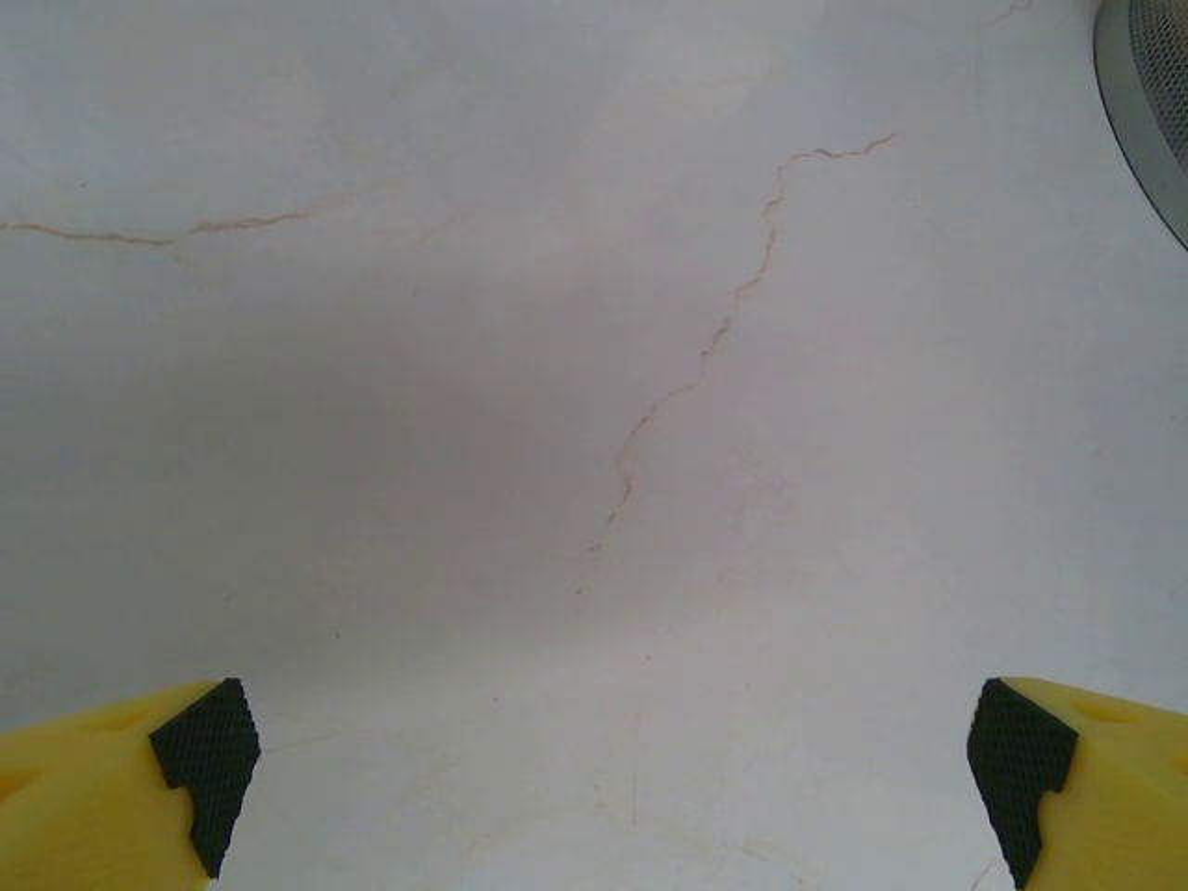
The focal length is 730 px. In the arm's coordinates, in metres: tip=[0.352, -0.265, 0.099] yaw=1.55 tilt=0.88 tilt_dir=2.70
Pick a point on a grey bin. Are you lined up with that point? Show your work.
Grey bin: pixel (1140, 45)
Where the gripper would land if it went straight down: (445, 708)
Gap right in the image ≈ 0.322 m
Gap up in the image ≈ 0.306 m
Image right, in the arm's axes = (cos(yaw), sin(yaw)) = (cos(1.55), sin(1.55)) = (0.021, 1.000)
Image up, in the arm's axes = (-sin(yaw), cos(yaw)) = (-1.000, 0.021)
Move = gap right × image right + gap up × image up = 0.322 × (0.021, 1.000) + 0.306 × (-1.000, 0.021) = (-0.299, 0.328) m
Goal = tip + move = (0.352, -0.265) + (-0.299, 0.328) = (0.053, 0.063) m
Length of the move = √((-0.299)² + 0.328²) = 0.444 m
Lined up (within 0.02 m)? 0.444 ≥ 0.02, so no
